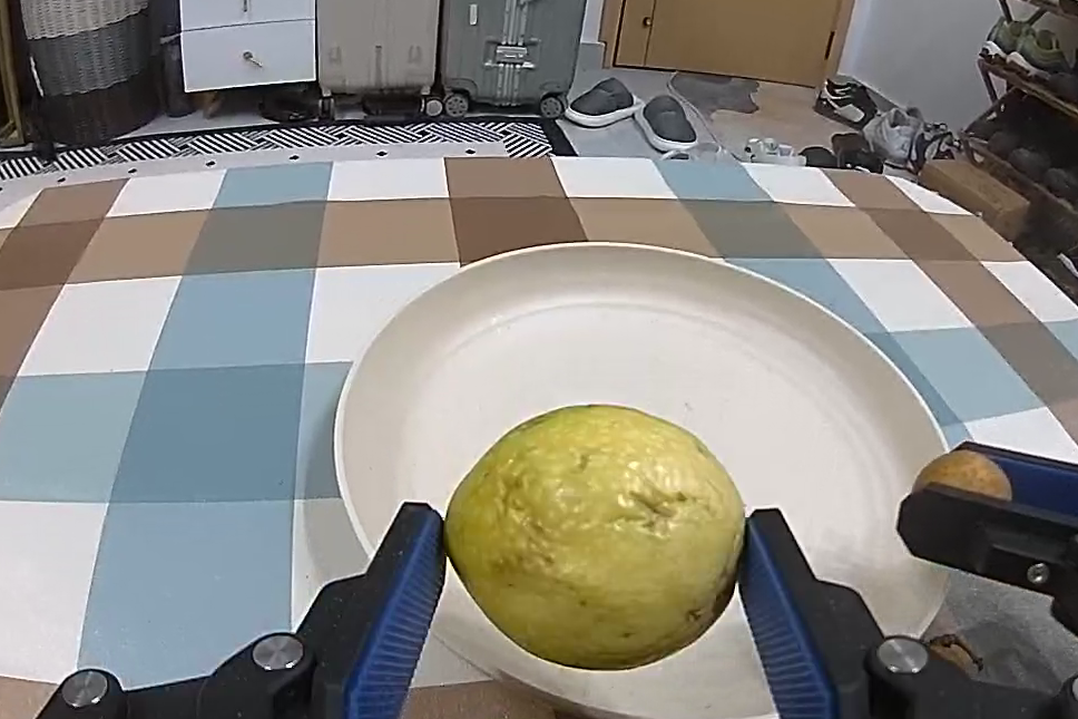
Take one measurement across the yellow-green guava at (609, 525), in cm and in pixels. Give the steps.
Physical size ≈ 4.4 cm
Edge pixels: (503, 633), (697, 438)
Apparent size = √((697 − 503)² + (633 − 438)²) = 275 px
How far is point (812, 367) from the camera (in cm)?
27.6
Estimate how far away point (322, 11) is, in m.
1.420
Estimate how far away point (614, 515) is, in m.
0.098
